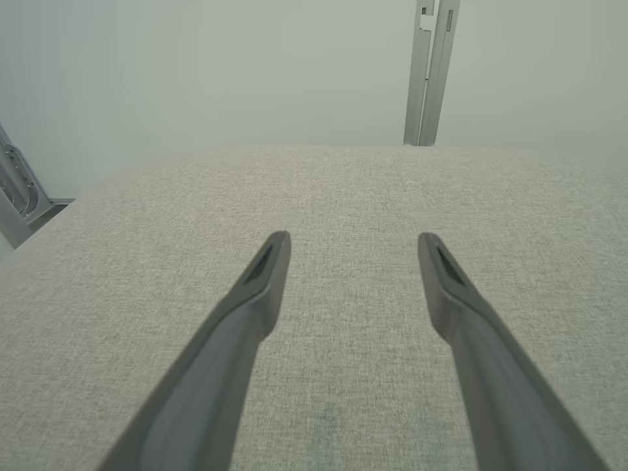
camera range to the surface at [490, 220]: 25.2 cm.
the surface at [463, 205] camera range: 27.1 cm.
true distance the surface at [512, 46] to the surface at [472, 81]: 9.0 cm.
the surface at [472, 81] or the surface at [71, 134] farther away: The surface at [71, 134].
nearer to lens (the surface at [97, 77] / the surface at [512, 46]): The surface at [512, 46].
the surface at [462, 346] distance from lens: 7.1 cm.
